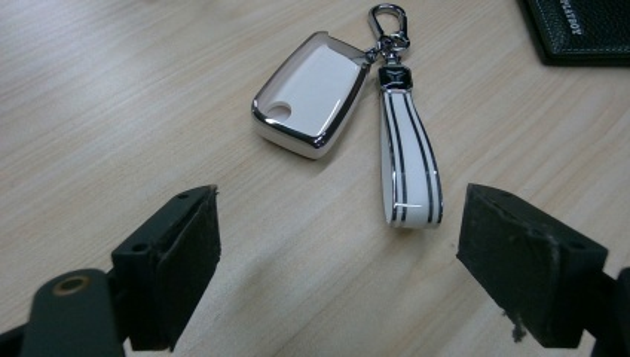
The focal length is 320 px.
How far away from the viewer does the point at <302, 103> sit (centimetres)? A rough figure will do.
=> 15 centimetres.
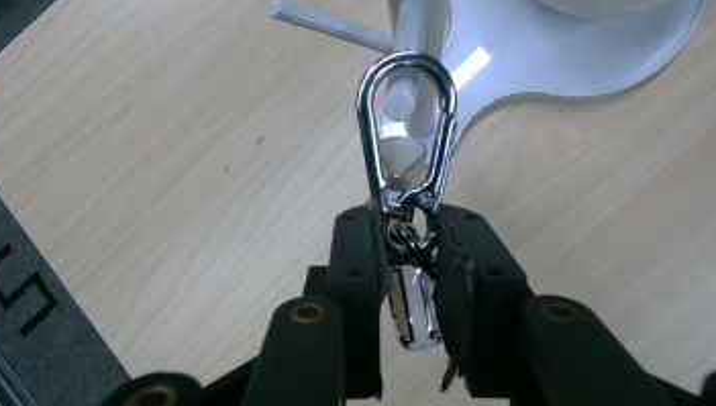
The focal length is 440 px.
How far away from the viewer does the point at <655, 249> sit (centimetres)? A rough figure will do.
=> 29 centimetres.
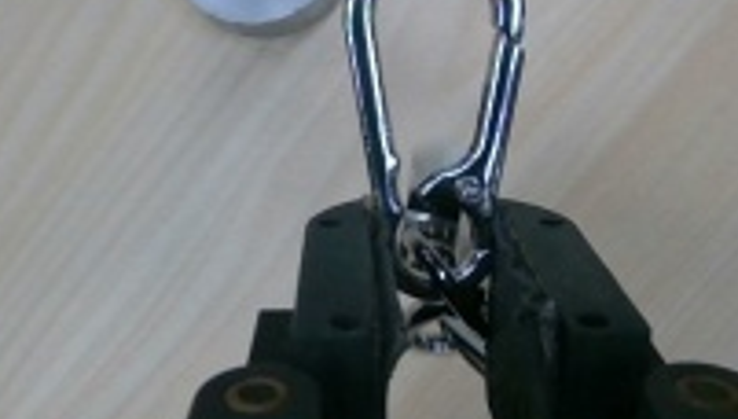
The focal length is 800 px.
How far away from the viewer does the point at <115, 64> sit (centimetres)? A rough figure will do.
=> 29 centimetres.
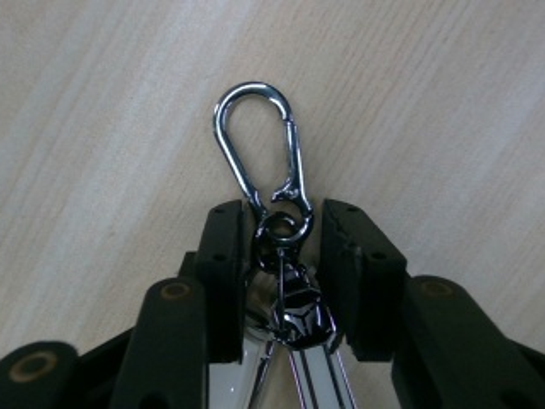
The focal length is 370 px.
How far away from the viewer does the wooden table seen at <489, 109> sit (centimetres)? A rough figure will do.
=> 11 centimetres.
